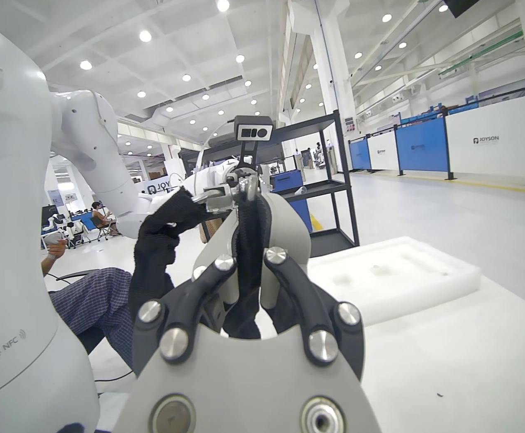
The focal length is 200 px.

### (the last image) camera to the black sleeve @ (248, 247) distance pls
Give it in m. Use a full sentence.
The distance between the lens and the black sleeve @ (248, 247) is 0.12 meters.

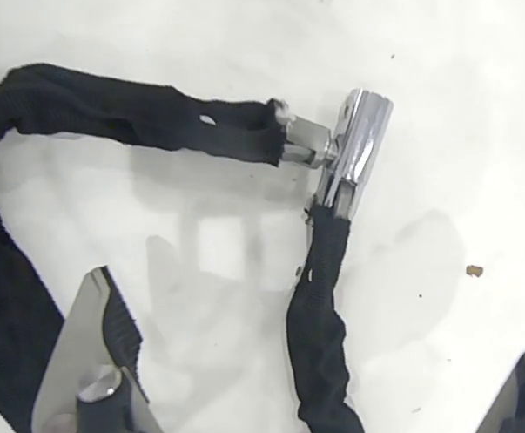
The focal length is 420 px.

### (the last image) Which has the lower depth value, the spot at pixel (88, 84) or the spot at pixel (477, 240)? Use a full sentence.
Depth-wise, of the spot at pixel (88, 84) and the spot at pixel (477, 240), the nearer is the spot at pixel (88, 84).

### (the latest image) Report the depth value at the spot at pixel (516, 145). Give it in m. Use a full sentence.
Looking through the camera, the spot at pixel (516, 145) is about 0.18 meters away.

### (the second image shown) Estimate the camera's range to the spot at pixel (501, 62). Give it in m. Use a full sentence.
Measured from the camera, the spot at pixel (501, 62) is 0.18 meters away.

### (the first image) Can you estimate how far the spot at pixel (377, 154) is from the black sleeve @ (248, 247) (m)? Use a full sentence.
The black sleeve @ (248, 247) and the spot at pixel (377, 154) are 5.69 meters apart.

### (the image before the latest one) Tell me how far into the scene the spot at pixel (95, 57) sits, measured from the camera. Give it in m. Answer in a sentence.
The camera's distance to the spot at pixel (95, 57) comes out to 3.76 meters.

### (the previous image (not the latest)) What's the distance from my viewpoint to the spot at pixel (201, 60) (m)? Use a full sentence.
From the look of it, the spot at pixel (201, 60) is 4.83 meters from the camera.

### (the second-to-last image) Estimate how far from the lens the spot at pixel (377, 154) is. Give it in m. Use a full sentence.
From the lens, the spot at pixel (377, 154) is about 4.84 meters away.

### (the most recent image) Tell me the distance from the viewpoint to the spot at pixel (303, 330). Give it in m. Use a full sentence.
The spot at pixel (303, 330) is at a depth of 0.17 meters.

